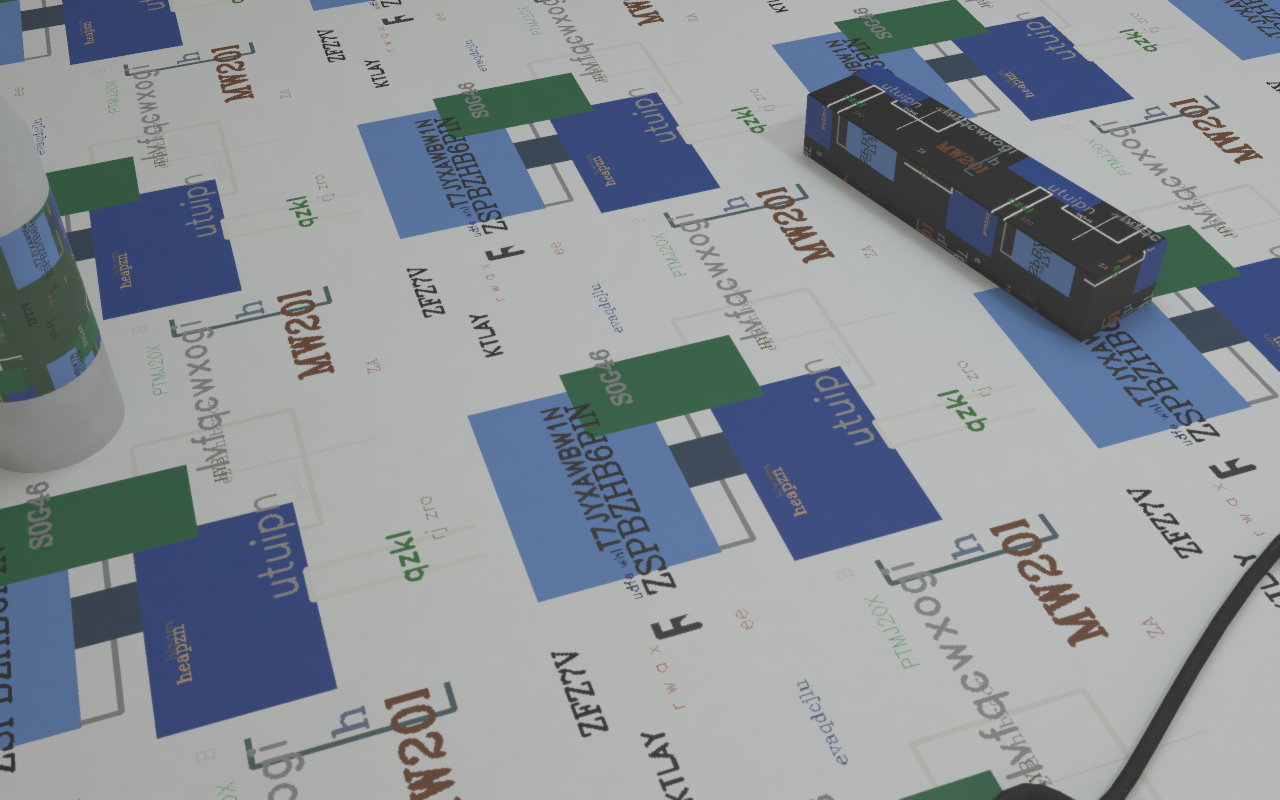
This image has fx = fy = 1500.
The distance between the camera and the spot at (896,683) comes out to 53.5 cm.
In the depth comparison of the spot at (1081,169) and the spot at (1266,424), the closer one is the spot at (1266,424).
Measured in 3D, the distance from the box at (985,201) to the spot at (1266,424) is 15.6 cm.
The box at (985,201) has a depth from the camera of 68.5 cm.
Between the spot at (1135,228) and the spot at (32,307), the distance is 46.5 cm.
Measured in 3D, the distance from the spot at (1081,169) to the spot at (1077,277) is 13.7 cm.
A straight line from the spot at (896,683) to the spot at (683,420) would be 15.5 cm long.
